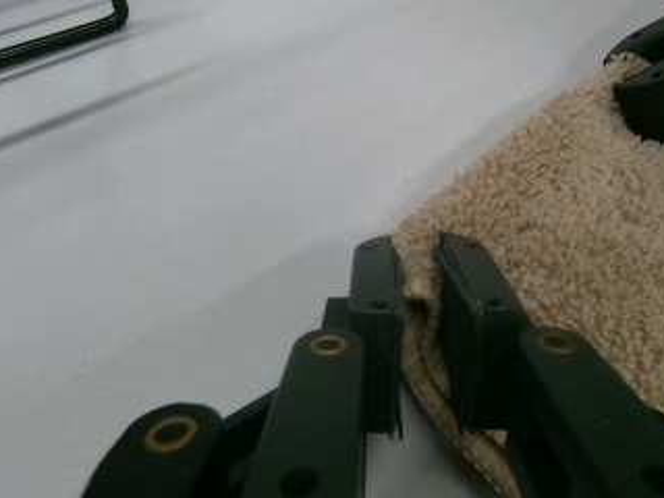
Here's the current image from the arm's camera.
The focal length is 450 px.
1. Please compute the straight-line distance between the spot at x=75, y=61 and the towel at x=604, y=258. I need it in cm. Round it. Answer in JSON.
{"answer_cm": 16}
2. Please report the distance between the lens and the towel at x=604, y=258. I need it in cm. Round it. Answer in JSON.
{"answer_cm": 9}
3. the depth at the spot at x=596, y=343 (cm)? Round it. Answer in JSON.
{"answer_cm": 9}
